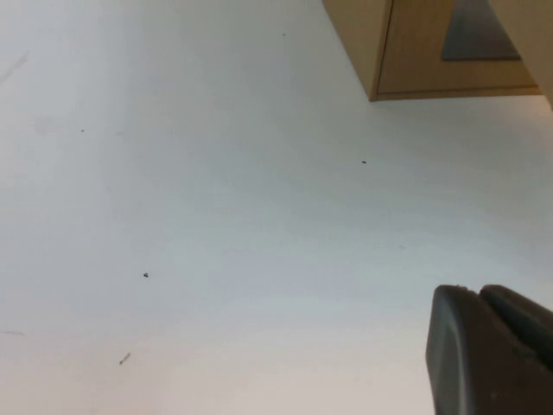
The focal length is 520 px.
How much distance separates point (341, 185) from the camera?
0.966ft

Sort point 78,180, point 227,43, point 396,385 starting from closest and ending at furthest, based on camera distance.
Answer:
point 396,385 → point 78,180 → point 227,43

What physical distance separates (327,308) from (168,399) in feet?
0.255

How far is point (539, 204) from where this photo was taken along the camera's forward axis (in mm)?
287

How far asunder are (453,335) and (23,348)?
7.40 inches

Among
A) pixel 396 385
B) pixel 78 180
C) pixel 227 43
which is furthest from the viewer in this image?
pixel 227 43

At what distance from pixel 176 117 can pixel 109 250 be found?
0.372 feet

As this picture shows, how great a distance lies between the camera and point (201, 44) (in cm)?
40.5

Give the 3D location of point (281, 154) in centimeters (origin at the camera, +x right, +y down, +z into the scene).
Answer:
(0.2, -3.5, 31.2)

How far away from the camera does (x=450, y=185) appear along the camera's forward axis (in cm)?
29.7

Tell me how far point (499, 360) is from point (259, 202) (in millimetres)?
208

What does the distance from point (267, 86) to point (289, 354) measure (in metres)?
0.207

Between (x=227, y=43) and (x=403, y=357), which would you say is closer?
(x=403, y=357)

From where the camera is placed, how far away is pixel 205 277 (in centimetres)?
24.7

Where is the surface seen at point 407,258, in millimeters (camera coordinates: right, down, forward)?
(63, 22, 258)

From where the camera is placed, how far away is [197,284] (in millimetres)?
244

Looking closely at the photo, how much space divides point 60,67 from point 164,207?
0.552 ft

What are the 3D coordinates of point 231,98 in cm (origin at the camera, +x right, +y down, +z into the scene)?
(-3.2, -7.7, 35.3)

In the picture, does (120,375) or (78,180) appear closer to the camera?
(120,375)

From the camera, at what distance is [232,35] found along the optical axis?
1.364ft

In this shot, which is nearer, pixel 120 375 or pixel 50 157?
pixel 120 375

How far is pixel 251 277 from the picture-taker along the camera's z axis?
248mm

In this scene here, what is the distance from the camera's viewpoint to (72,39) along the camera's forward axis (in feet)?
1.331
